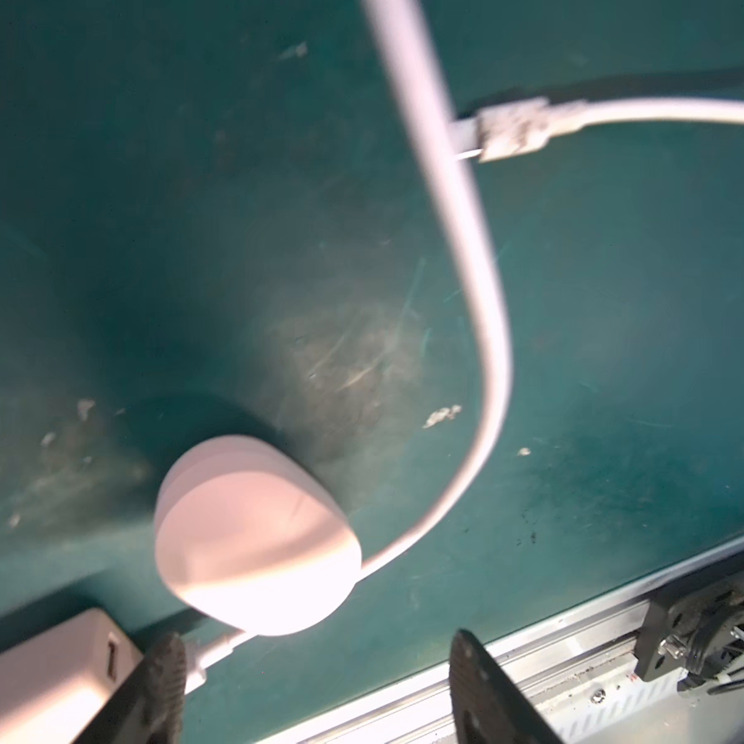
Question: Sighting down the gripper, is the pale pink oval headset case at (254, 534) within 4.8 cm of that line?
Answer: yes

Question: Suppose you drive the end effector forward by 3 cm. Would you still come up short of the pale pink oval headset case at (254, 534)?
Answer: no

